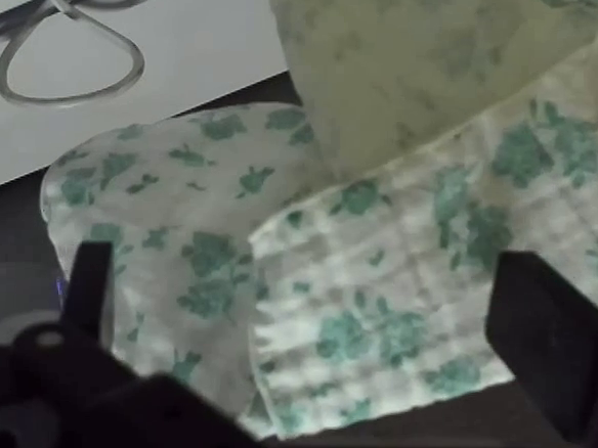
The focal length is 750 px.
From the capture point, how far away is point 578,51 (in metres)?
0.185

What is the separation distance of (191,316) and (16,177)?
516 millimetres

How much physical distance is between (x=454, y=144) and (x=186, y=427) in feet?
0.340

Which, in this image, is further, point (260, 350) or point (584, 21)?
point (584, 21)

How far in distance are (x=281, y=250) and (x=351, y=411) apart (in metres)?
0.044

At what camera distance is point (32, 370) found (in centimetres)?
10.5

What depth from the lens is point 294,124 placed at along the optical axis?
0.243m

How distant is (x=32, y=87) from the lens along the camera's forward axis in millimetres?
580

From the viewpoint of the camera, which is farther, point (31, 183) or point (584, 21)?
point (31, 183)

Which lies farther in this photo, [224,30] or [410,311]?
[224,30]

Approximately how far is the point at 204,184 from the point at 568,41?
0.105 m

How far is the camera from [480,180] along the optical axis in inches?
6.91

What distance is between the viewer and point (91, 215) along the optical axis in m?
0.219

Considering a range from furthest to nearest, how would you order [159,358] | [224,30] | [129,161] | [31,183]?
[31,183] → [224,30] → [129,161] → [159,358]

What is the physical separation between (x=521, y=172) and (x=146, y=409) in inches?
4.56

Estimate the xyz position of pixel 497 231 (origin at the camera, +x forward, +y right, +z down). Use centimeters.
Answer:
(17.8, 4.3, 0.1)

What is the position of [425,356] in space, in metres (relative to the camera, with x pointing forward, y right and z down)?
(0.179, 0.028, 0.030)

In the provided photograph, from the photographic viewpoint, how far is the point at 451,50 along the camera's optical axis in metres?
0.215

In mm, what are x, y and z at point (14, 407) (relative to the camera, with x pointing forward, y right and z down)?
(108, -42, 28)

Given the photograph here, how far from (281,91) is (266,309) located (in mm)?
539

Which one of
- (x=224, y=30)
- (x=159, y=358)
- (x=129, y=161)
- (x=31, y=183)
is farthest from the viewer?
(x=31, y=183)

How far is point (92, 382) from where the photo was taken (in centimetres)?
10.3

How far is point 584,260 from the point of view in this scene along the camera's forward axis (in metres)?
0.185
